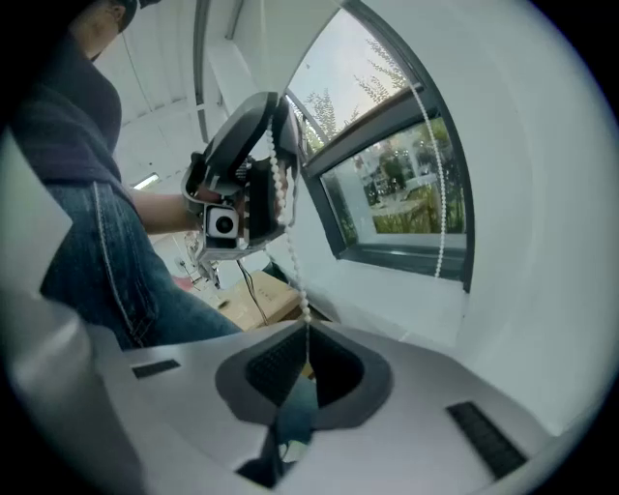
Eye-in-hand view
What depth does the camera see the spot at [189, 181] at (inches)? 4.8 inches
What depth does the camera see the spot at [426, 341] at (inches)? 12.5 inches
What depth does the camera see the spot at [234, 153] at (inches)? 4.2 inches
